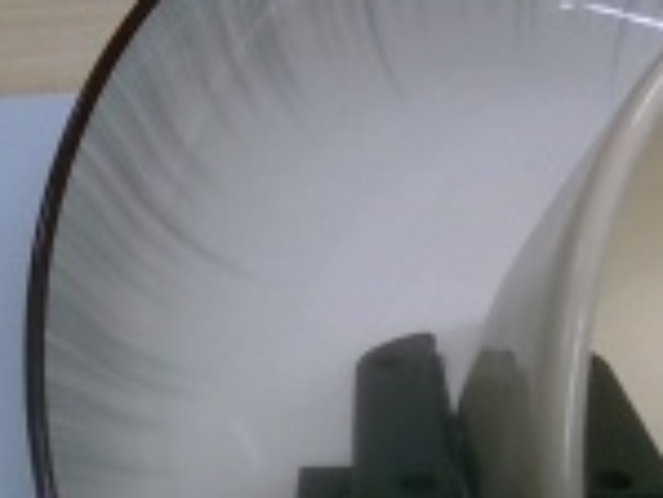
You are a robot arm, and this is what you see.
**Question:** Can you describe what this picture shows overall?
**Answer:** A close view shows a large whitish dish with a dark brown rim and grey streaks around its inside edge. The edge of a plain cream-coloured dish is on the right, and dark gripper parts show at the bottom. A pale blue flat area is visible at the left edge.

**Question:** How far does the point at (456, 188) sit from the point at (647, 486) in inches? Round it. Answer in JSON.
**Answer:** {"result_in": 4}

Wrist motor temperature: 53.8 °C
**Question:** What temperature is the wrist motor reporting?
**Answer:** 53.8 °C

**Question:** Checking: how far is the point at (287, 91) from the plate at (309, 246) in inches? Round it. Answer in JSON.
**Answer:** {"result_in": 1}

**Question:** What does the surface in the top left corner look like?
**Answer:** It looks like a light tan surface with a wood-like grain.

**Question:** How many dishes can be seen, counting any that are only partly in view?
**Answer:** Two dishes can be seen.

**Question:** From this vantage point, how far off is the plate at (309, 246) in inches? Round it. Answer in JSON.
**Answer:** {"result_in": 6}

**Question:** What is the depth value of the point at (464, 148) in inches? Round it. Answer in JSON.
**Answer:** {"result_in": 7}

